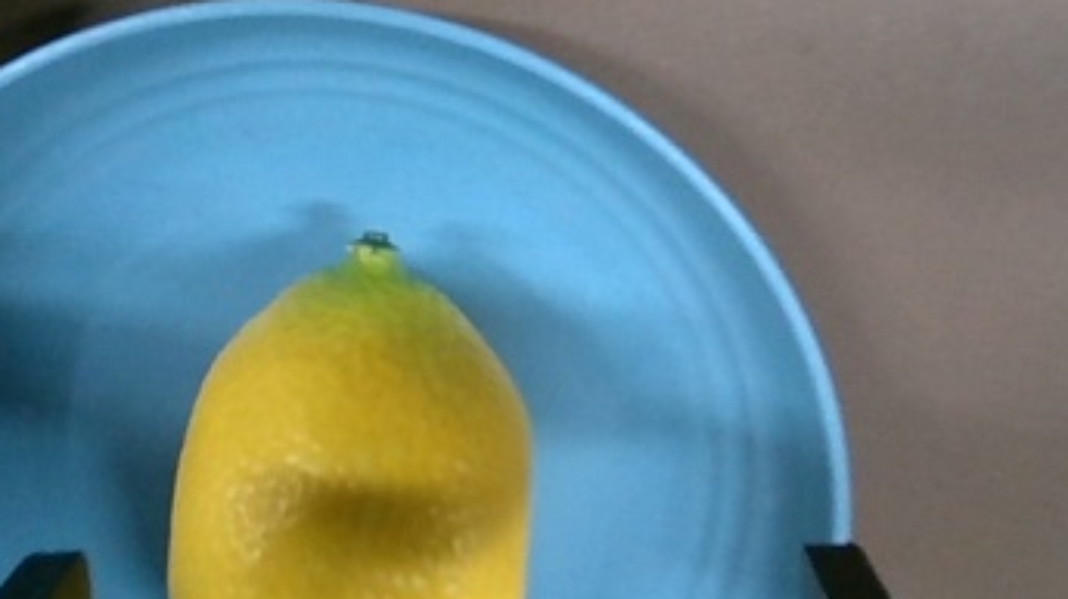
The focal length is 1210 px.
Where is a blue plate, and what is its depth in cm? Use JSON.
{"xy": [616, 277], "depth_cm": 22.3}
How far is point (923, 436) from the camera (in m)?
0.243
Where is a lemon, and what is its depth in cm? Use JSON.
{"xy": [352, 529], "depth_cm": 17.9}
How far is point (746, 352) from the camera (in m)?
0.219
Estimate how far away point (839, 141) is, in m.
0.229
